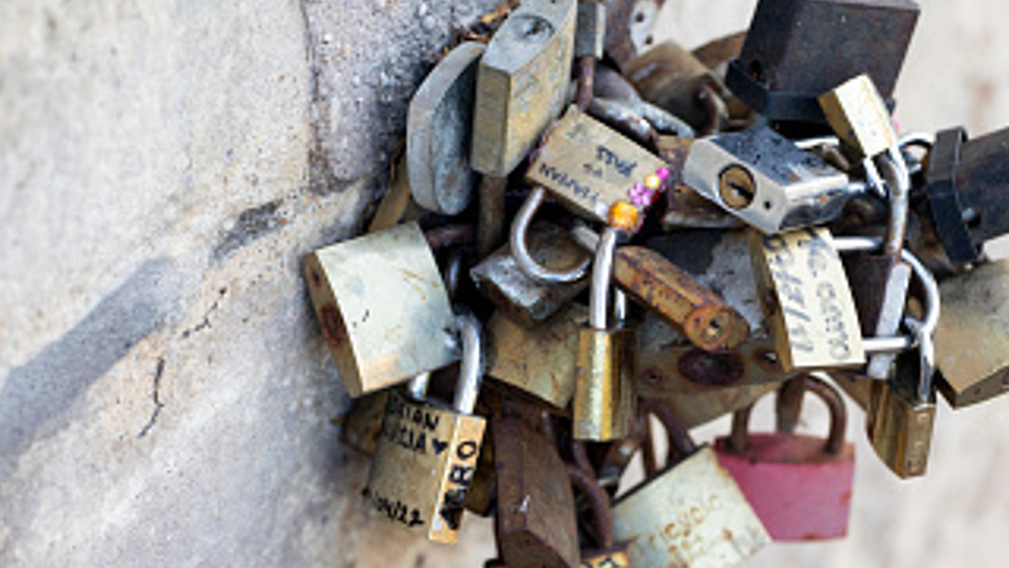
So which is further, the pink padlock at x=796, y=468 or the spot at pixel x=42, y=124?
Answer:
The pink padlock at x=796, y=468
i need the depth for the padlock at x=430, y=449
A rough figure will do.
Answer:
60cm
Looking at this photo, what's the depth of the cluster of padlocks? A rough figure will do.
Answer:
60cm
Give the depth of the black padlock at x=818, y=42 relative to the camera. A rough figure will do.
Answer:
62cm
